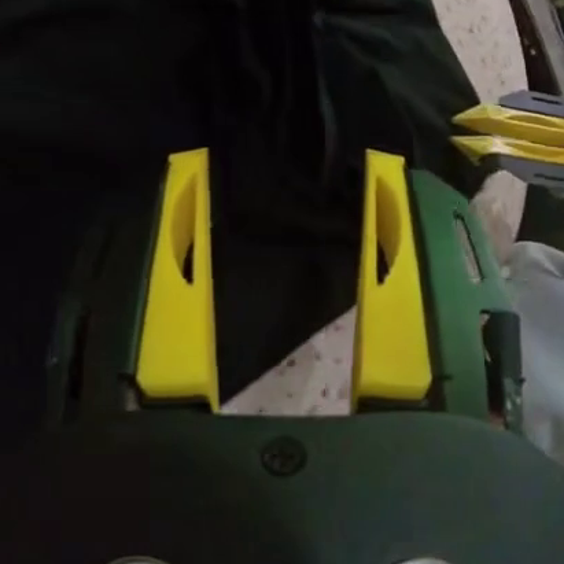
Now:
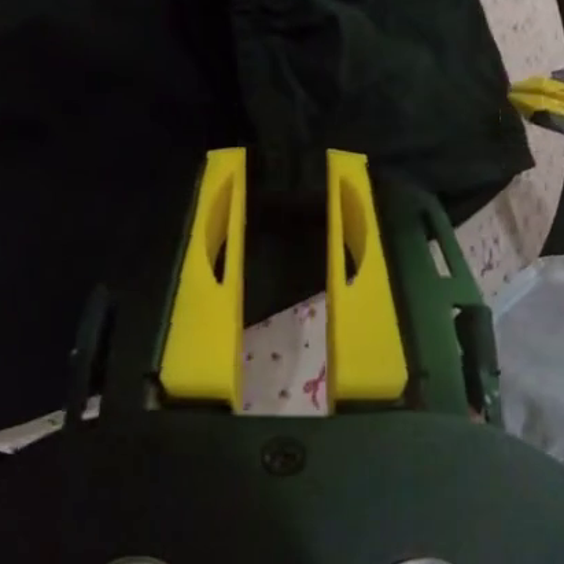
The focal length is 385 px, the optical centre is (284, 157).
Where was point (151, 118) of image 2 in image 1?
[107, 197]
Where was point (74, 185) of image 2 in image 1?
[37, 280]
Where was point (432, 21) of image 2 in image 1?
[388, 41]
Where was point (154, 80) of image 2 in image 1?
[105, 154]
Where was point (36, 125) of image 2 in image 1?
out of view
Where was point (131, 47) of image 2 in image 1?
[76, 120]
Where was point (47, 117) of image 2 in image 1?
out of view
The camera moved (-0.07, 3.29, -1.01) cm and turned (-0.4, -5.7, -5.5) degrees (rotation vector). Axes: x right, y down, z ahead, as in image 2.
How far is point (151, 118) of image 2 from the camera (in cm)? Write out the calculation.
Same point in image 1: (107, 197)
Lens distortion: too large to triangulate
Estimated depth ~ 20.8 cm
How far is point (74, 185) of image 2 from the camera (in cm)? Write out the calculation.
Same point in image 1: (37, 280)
Lens distortion: too large to triangulate
Estimated depth ~ 18.0 cm
